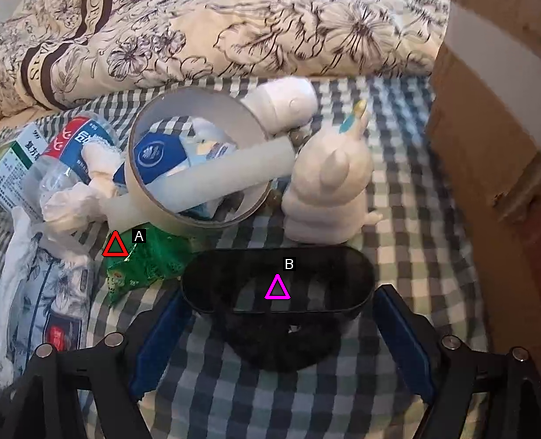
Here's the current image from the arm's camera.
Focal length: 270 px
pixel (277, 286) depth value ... 14.1 centimeters
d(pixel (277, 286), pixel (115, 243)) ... 9.7 centimeters
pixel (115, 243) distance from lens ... 14.1 centimeters
